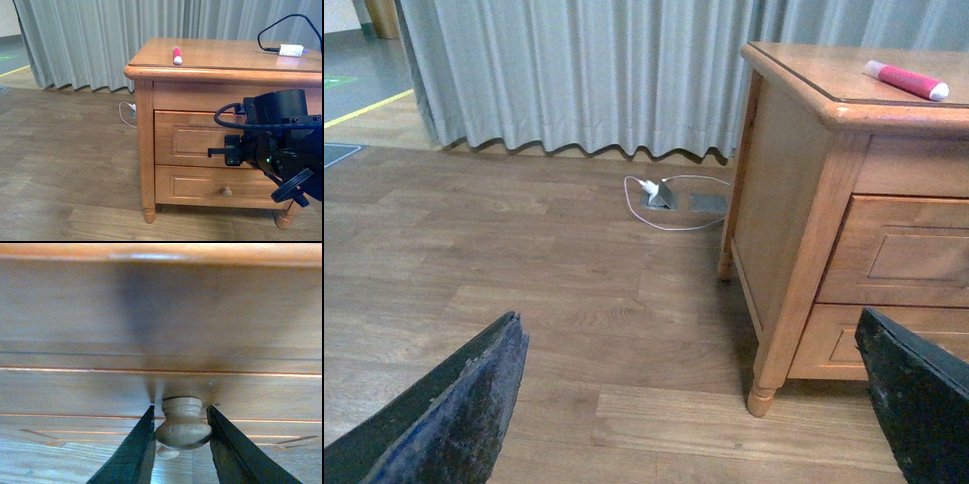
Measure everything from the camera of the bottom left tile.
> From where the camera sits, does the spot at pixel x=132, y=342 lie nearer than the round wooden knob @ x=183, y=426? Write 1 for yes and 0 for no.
1
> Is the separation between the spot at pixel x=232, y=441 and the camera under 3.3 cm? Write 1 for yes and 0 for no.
0
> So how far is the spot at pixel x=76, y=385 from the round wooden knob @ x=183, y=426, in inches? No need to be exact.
~2 in
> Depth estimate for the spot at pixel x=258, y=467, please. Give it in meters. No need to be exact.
Estimated at 0.06 m.
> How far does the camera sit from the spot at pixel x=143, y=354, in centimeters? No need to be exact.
Somewhere near 6 cm.
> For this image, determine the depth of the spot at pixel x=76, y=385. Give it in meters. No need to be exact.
Around 0.07 m.
